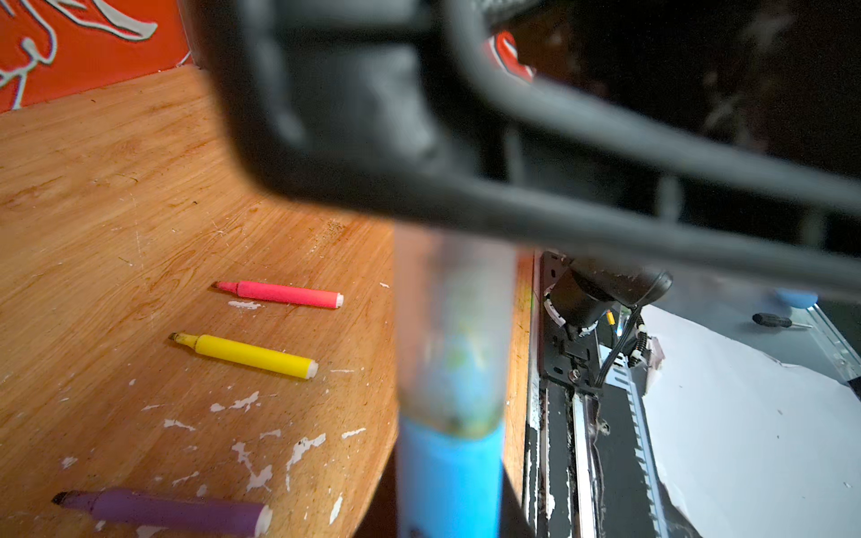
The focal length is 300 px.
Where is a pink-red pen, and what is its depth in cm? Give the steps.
Position in the image: (284, 294)
Edges: (214, 285), (342, 302)
Size in pixels = sqrt((342 - 214)**2 + (302 - 285)**2) = 129 px
True size ~ 12.2 cm
Distance = focal length * true size / size in pixels = 300 * 12.2 / 129 = 28.4 cm
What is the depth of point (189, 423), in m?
0.23
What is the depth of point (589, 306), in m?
0.35
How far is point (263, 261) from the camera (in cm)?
33.3
